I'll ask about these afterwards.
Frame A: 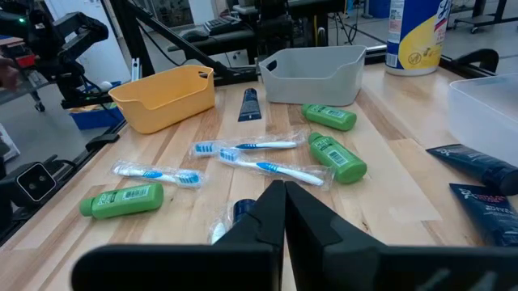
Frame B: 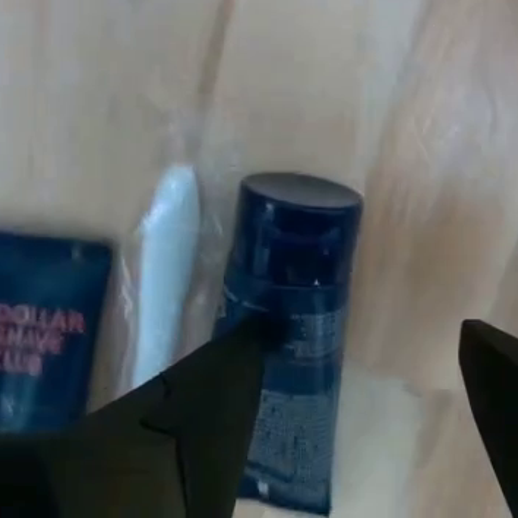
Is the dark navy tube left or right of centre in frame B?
Left

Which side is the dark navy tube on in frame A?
Right

